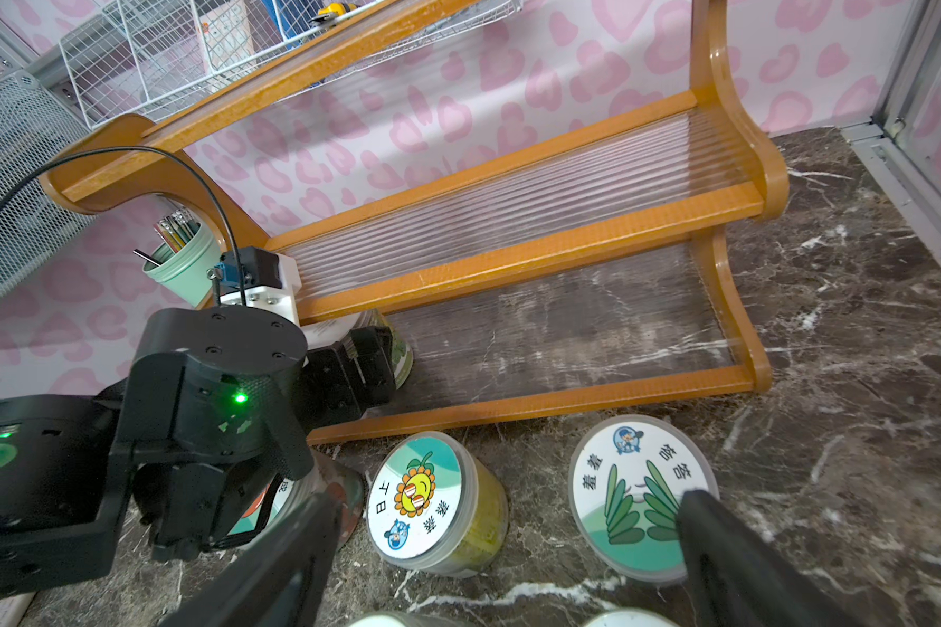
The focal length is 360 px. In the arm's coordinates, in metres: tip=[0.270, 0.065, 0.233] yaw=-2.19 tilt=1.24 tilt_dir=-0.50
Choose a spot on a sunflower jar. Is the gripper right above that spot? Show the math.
Sunflower jar: pixel (433, 498)
Where the gripper would land: (612, 610)
Offset right in the image ≈ -0.103 m
Offset up in the image ≈ 0.053 m
Image right, in the arm's axes = (cos(yaw), sin(yaw)) = (cos(-2.19), sin(-2.19)) = (-0.580, -0.814)
Image up, in the arm's axes = (-sin(yaw), cos(yaw)) = (0.814, -0.580)
Move = offset right × image right + offset up × image up = -0.103 × (-0.580, -0.814) + 0.053 × (0.814, -0.580) = (0.103, 0.053) m
Target = tip + move = (0.270, 0.065) + (0.103, 0.053) = (0.373, 0.118) m
Distance to move = √(0.103² + 0.053²) = 0.116 m
Lined up (within 0.02 m)? 0.116 ≥ 0.02, so no
